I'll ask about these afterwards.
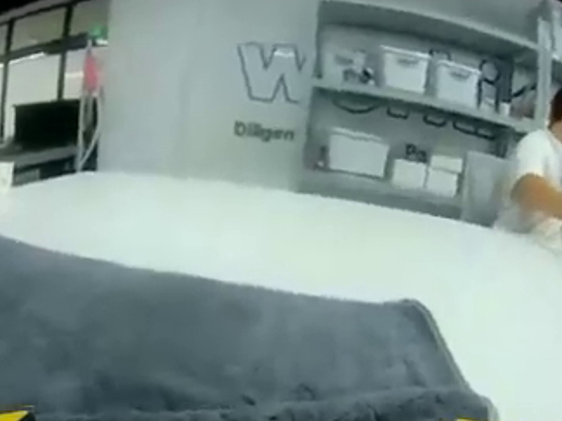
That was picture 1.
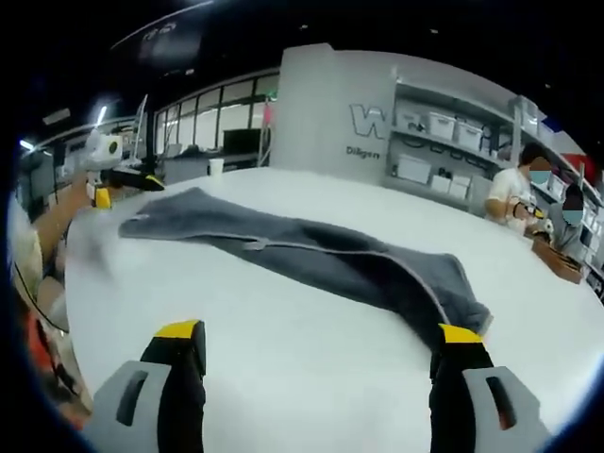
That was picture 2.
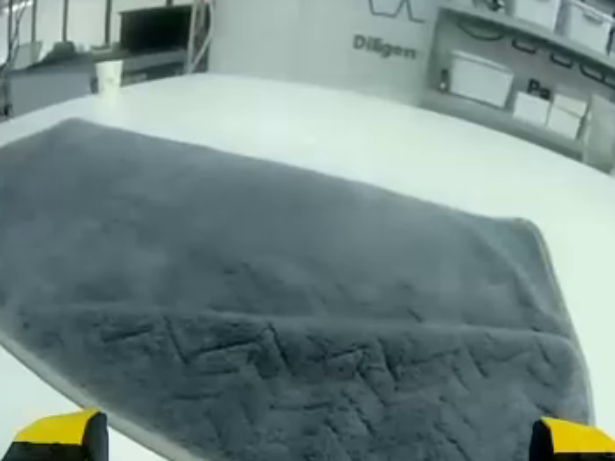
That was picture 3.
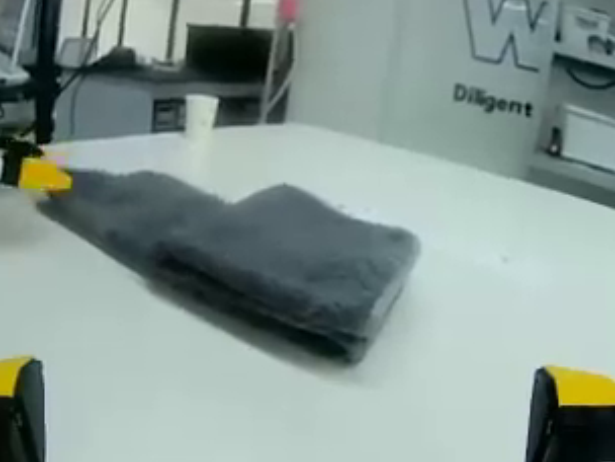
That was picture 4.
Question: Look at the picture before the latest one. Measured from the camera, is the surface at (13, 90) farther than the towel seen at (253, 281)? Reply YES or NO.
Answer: YES

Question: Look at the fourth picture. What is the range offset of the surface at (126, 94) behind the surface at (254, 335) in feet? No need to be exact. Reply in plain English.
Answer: Roughly 6 feet farther from the camera.

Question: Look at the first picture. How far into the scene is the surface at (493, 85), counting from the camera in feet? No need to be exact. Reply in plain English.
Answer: Around 8 feet.

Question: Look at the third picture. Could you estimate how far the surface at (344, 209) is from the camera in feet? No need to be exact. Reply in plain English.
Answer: 1 foot or so.

